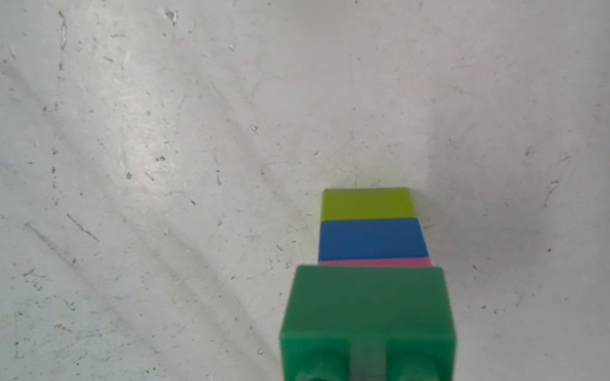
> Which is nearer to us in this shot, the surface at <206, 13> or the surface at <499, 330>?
The surface at <206, 13>.
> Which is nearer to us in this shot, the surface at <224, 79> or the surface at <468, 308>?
The surface at <224, 79>.
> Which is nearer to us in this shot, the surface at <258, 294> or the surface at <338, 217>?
The surface at <338, 217>.
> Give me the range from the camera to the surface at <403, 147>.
Around 14.4 cm.
